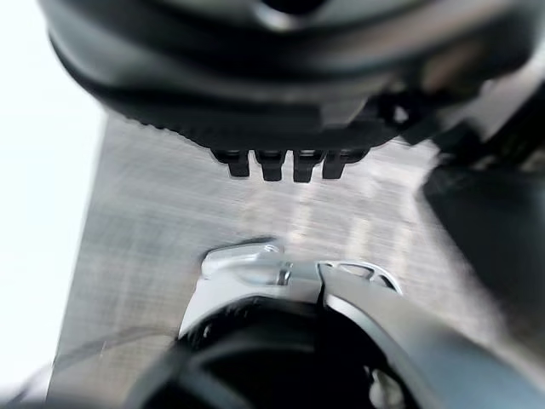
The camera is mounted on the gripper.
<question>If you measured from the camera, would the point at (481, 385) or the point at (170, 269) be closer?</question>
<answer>the point at (481, 385)</answer>
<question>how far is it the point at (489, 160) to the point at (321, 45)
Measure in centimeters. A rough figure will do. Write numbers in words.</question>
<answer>seven centimetres</answer>
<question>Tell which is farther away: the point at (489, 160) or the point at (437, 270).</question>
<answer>the point at (437, 270)</answer>
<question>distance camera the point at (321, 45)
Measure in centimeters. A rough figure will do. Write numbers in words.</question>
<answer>four centimetres</answer>
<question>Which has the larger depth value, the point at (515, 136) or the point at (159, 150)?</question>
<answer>the point at (159, 150)</answer>
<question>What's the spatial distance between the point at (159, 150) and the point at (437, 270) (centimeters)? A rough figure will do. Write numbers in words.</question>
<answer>seventy-one centimetres</answer>
